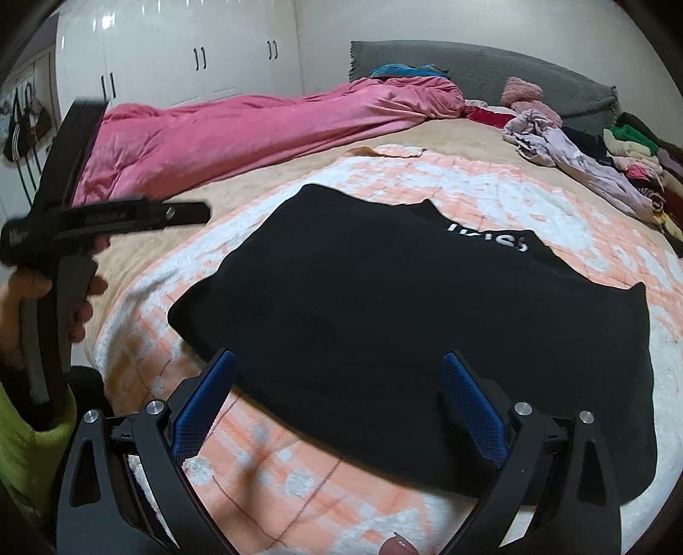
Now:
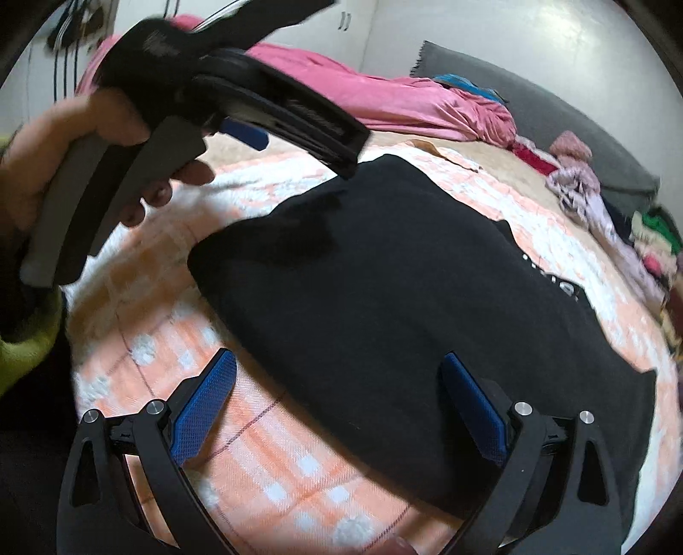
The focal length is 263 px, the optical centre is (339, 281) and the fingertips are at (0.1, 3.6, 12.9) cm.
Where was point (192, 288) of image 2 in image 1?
[179, 338]
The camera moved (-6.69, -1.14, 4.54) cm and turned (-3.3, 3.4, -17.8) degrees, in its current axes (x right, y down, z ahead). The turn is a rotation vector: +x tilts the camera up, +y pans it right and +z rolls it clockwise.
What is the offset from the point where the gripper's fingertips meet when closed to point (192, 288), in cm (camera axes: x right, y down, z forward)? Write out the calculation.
Match in image 1: (179, 338)
Lens distortion: too large to triangulate
Estimated depth ≈ 13.8 cm
Right of the camera ≈ -8.7 cm
Down from the camera ≈ 0.5 cm
Offset = (right, down, depth) − fingertips = (-8.7, 0.5, 13.8) − (0.1, 3.6, 12.9) = (-8.8, -3.1, 0.9) cm
Would closing now pinch that exact spot? no
